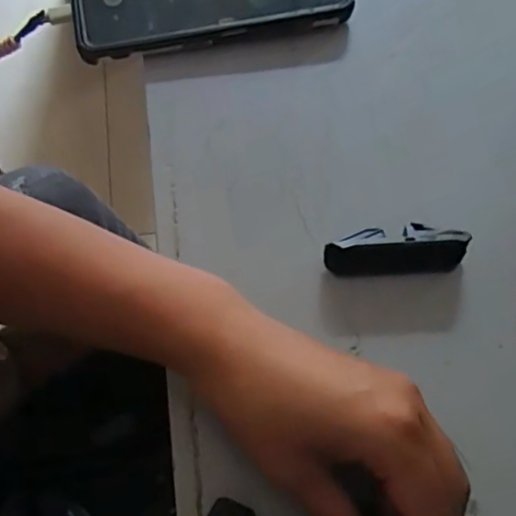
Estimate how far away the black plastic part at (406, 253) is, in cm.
31.0
